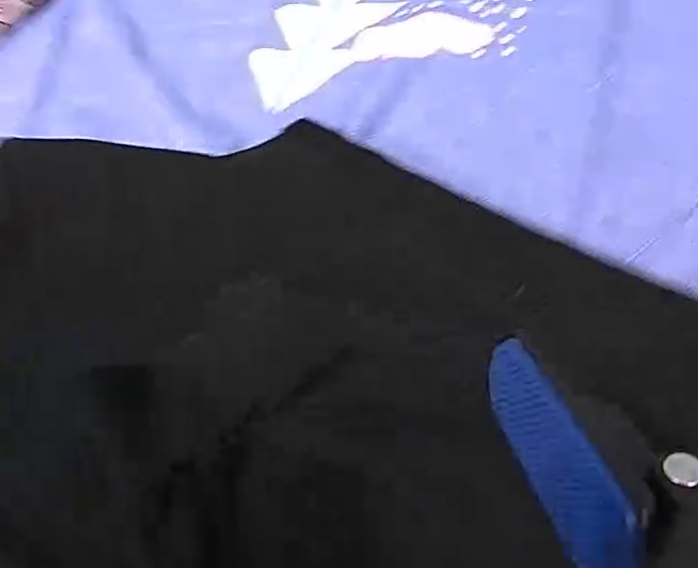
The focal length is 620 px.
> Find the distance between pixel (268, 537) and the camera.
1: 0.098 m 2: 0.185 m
2: 0.185 m
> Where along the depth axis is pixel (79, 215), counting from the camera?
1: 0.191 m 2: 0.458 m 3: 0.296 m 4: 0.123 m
3: 0.296 m
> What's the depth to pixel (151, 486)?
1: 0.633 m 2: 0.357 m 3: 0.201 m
3: 0.201 m
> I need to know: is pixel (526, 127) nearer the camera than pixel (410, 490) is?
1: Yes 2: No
2: No
